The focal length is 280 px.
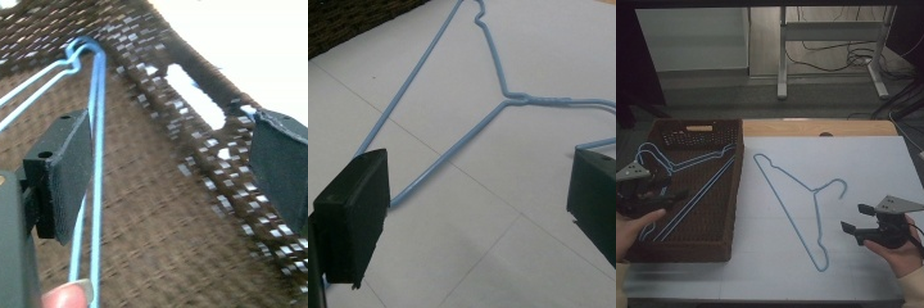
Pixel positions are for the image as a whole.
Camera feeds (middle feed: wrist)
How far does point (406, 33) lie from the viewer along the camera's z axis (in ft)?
1.08

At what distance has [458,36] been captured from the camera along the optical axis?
1.048 feet

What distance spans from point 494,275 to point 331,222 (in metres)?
0.11

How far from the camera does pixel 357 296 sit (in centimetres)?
15.1

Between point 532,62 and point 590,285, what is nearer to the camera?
point 590,285

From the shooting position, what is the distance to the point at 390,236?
17.2cm

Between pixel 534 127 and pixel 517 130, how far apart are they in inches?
0.53

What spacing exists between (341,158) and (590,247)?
183 millimetres

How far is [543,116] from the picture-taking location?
23.0cm

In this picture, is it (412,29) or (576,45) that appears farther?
(412,29)

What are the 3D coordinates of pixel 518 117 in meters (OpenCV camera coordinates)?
(0.047, -0.030, 0.231)

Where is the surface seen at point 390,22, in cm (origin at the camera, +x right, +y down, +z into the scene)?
(-9.1, -16.8, 35.1)

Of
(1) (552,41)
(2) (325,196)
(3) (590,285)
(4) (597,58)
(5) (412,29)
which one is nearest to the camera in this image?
(2) (325,196)

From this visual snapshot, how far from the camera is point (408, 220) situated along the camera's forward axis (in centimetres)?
17.8

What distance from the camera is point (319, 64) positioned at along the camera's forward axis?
0.30m

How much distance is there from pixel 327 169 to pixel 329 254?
0.513 feet

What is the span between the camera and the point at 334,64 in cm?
30.0
